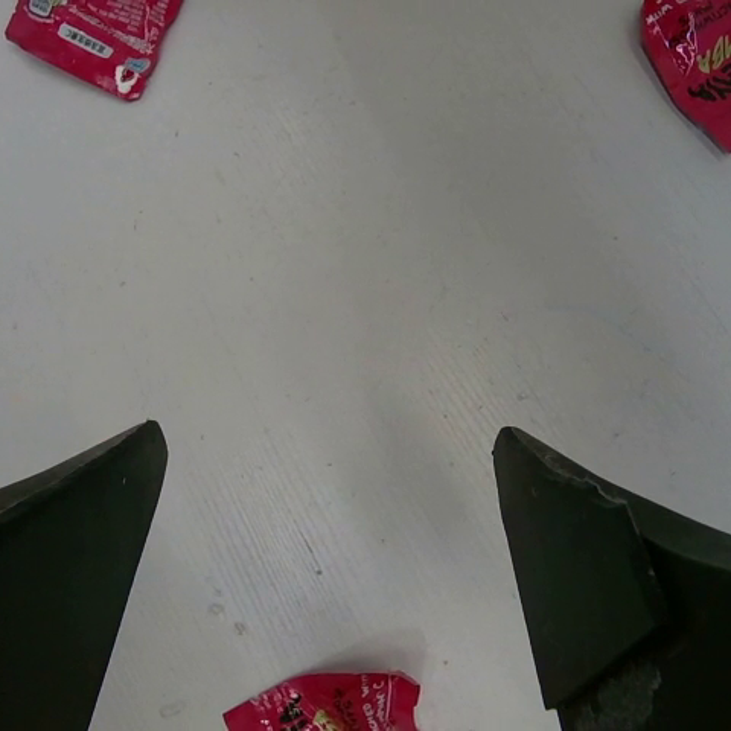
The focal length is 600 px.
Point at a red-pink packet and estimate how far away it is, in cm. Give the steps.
Position in the image: (328, 701)
Edge pixels: (248, 702), (418, 702)
Apparent size = 418 - 248 = 170 px
Actual size ≈ 8.2 cm
Depth = focal length × actual size / apparent size = 600 × 8.2 / 170 = 28.9 cm
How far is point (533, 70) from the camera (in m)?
0.312
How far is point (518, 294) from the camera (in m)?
0.298
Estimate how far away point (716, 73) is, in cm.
29.6
